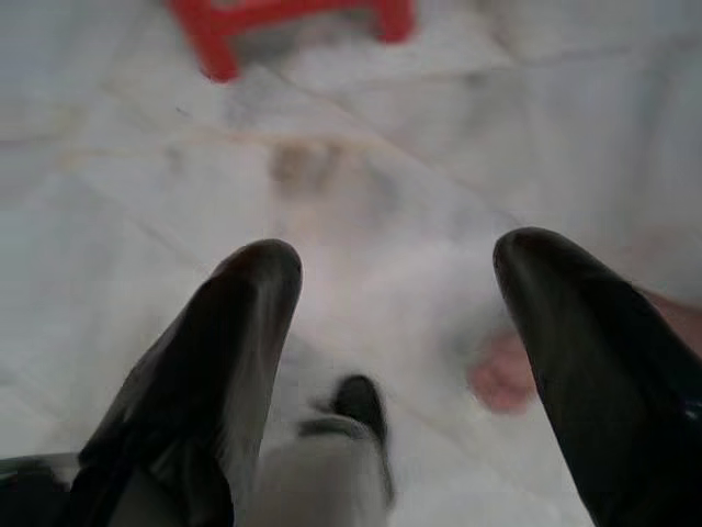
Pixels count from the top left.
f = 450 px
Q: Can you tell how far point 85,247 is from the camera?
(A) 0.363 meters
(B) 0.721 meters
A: B
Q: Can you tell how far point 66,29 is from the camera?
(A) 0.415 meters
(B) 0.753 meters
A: B
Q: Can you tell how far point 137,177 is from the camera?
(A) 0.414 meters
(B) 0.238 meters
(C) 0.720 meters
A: C
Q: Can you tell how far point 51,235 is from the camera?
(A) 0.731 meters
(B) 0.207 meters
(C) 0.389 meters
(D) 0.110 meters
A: A
